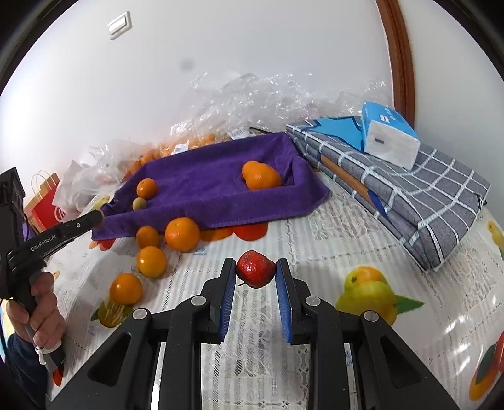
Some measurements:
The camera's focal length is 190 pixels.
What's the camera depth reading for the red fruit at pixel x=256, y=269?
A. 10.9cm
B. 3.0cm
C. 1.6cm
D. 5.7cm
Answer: A.
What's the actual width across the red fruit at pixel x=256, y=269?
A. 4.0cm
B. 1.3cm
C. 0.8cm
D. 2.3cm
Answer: D.
